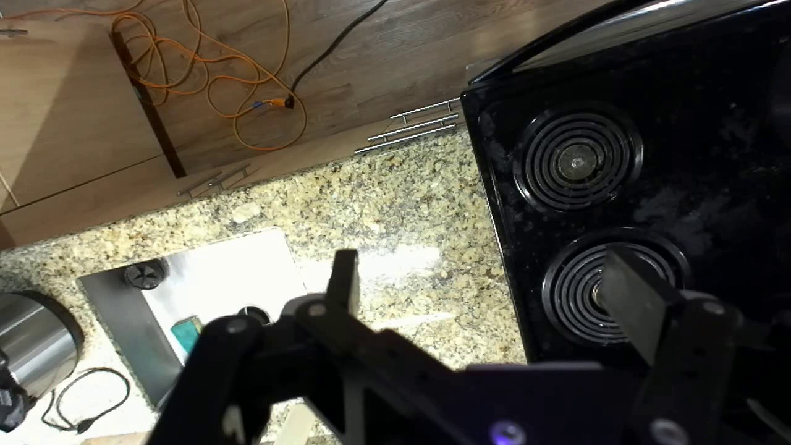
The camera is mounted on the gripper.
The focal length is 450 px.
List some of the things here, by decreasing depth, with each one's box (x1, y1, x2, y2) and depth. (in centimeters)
orange extension cord: [4, 0, 307, 151], 163.1 cm
stainless steel sink: [79, 227, 306, 407], 111.8 cm
stainless steel kettle: [0, 291, 84, 432], 92.1 cm
black electric stove: [462, 2, 791, 370], 67.9 cm

